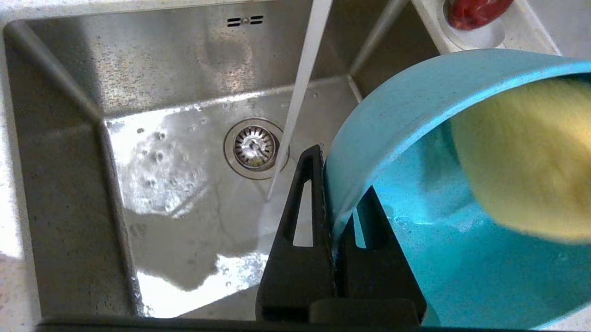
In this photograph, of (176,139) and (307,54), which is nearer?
(307,54)

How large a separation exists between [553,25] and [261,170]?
0.445 meters

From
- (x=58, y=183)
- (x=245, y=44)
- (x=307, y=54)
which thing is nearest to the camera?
(x=307, y=54)

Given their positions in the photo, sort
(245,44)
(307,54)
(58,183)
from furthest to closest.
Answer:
(245,44) → (58,183) → (307,54)

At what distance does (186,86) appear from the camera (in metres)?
0.474

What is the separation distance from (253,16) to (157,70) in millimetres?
155

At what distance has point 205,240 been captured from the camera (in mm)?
465

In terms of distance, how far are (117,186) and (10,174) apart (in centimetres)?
21.4

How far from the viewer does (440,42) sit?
0.404 metres

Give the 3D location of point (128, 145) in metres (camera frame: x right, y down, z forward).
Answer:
(-0.268, -0.041, 0.478)

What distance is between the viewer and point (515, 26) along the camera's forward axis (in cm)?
38.8

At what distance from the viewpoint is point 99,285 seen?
0.333m

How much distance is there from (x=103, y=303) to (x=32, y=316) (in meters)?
0.113

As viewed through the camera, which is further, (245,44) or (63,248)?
(245,44)

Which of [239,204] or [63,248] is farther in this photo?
[239,204]

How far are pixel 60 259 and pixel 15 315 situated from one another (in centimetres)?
5.6

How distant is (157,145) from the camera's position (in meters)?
0.488

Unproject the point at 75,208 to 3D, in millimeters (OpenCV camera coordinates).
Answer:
(-242, 42, 327)

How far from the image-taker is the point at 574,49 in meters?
0.365

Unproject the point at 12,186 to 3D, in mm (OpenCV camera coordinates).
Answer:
(-233, 14, 245)

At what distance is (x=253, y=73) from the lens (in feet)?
1.643

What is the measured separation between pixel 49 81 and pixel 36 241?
0.207m

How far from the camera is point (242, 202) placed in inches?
19.52
